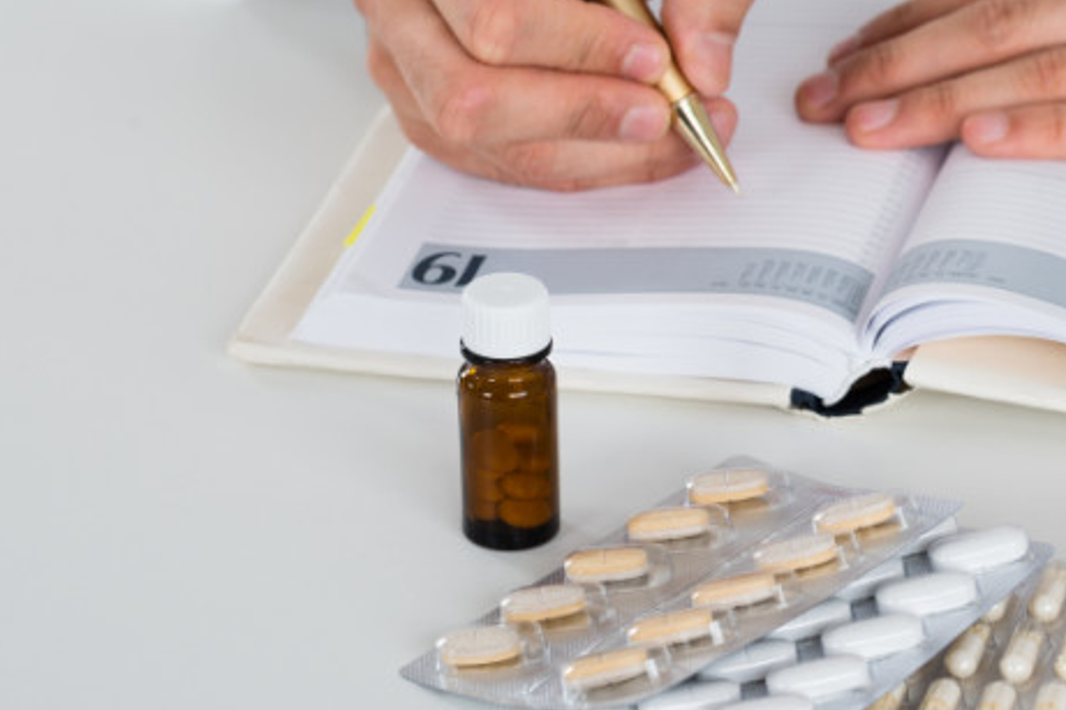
| breadth of the medicine bottle at (507, 415) | 19 mm |
| the blister pack with beige tablet at (676, 590) measured length | 112 mm |
| the medicine bottle at (507, 415) len | 56 mm |
